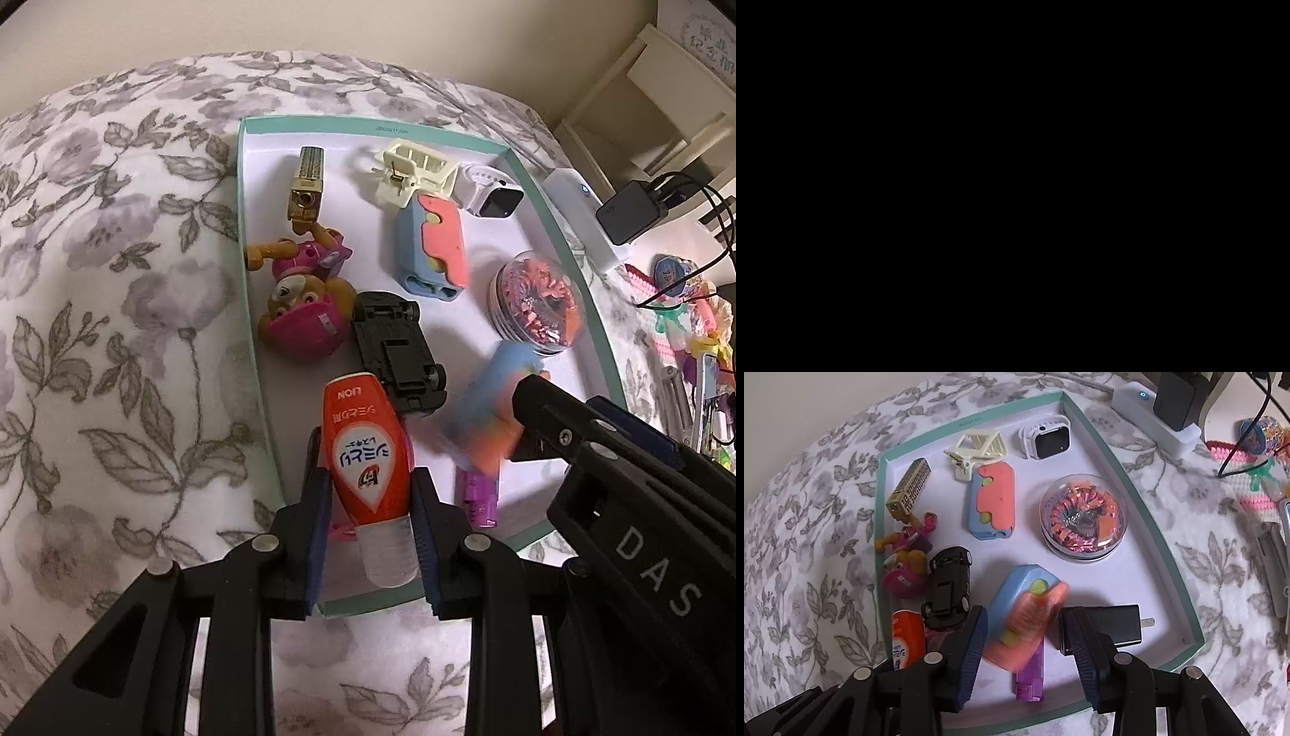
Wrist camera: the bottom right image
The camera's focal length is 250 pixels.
less depth (the cream clip at pixel (977, 446) vs the black plug at pixel (1116, 621)) = black plug
breadth of the round case at pixel (1080, 515) (inches) = 2.6
the purple lighter at pixel (1030, 682) vs the round case at pixel (1080, 515) closest = purple lighter
foreground pick, the gold lighter at pixel (910, 487) vs the black toy car at pixel (947, 585) = black toy car
